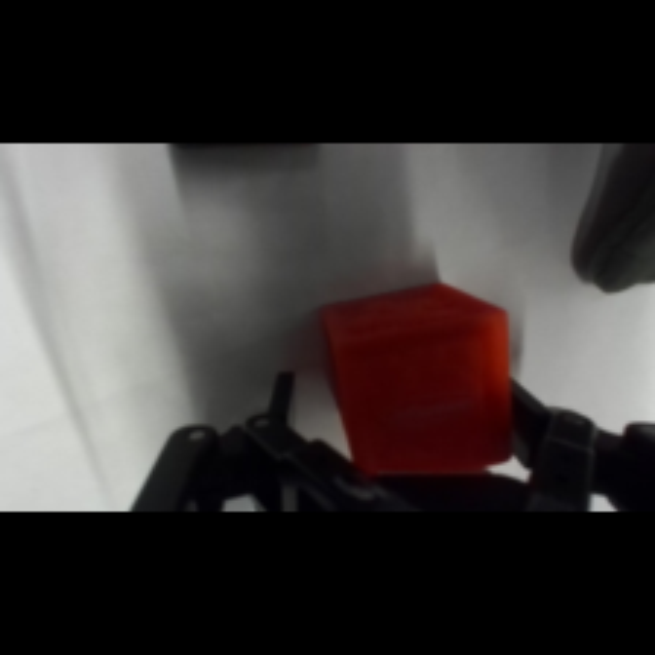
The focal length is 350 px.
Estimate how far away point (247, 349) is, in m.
0.150
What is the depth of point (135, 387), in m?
0.150
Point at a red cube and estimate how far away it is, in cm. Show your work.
Location: (422, 375)
Edges: (338, 396), (506, 369)
Span in pixels = sqrt((506 - 338)^2 + (396 - 369)^2) = 170 px
Real span ≈ 5.4 cm
Distance from the camera = focal length * real span / span in pixels = 350 * 5.4 / 170 = 11.1 cm
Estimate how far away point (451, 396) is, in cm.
11.3
